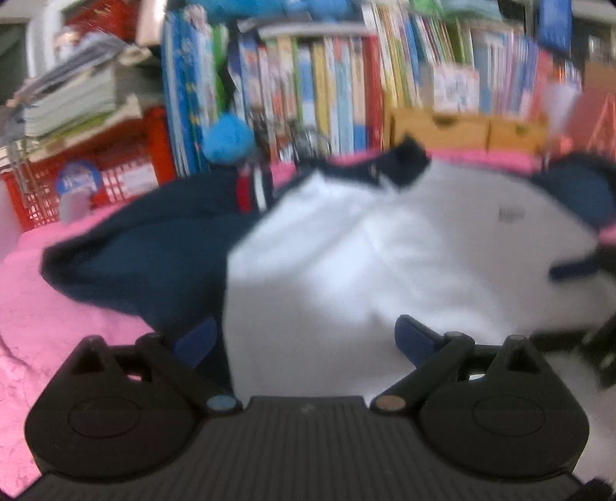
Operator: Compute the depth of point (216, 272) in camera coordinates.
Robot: 8.5 in
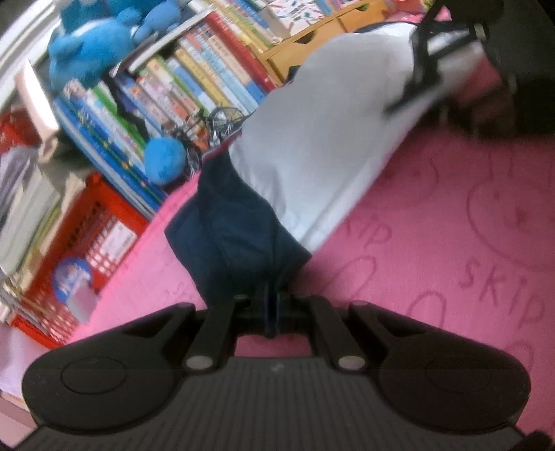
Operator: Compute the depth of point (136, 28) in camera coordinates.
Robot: 12.9 in
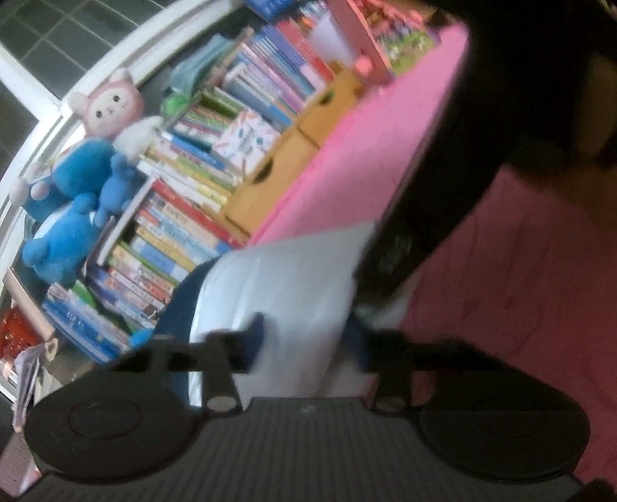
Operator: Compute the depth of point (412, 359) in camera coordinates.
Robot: 3.1 in
